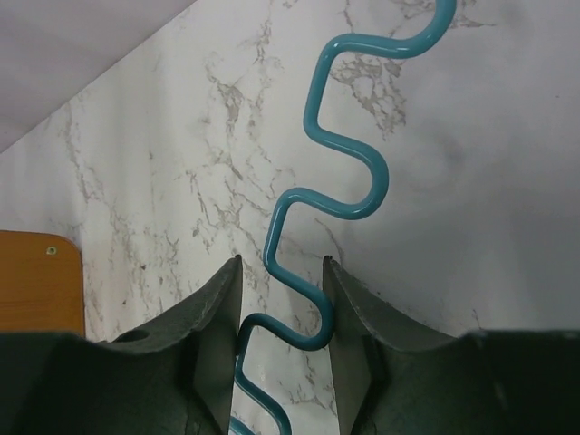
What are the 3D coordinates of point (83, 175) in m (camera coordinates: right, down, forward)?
(-0.160, -0.034, 0.274)

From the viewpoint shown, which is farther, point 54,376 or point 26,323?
point 26,323

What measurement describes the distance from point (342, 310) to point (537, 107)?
0.100m

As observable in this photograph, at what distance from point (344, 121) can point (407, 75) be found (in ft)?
0.105

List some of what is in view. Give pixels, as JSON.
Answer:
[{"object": "wavy teal hanger", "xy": [309, 100]}]

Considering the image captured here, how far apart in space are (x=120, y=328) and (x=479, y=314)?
0.677ft

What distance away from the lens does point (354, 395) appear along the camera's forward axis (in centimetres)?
8.0

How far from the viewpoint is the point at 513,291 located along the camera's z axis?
0.390 feet

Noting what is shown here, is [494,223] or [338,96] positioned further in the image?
[338,96]

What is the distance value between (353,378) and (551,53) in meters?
0.129

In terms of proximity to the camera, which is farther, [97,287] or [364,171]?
[97,287]

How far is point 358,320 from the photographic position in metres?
0.084

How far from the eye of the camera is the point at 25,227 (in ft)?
1.032

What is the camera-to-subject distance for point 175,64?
233mm

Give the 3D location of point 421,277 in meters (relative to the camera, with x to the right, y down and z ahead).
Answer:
(0.051, 0.023, 0.135)

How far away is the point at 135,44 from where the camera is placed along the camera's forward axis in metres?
0.259

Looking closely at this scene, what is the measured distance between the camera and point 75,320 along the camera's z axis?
0.790 feet

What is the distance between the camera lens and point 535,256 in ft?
0.384
